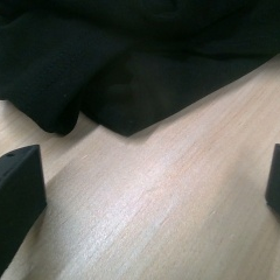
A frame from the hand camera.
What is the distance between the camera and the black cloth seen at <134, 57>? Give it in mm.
around 128 mm
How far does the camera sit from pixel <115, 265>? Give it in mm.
around 87 mm
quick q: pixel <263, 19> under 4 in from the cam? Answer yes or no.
no
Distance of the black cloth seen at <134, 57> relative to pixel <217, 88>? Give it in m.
around 0.046 m
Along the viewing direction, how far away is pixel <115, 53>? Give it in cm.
around 11.9 cm
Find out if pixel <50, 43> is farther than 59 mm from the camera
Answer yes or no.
yes
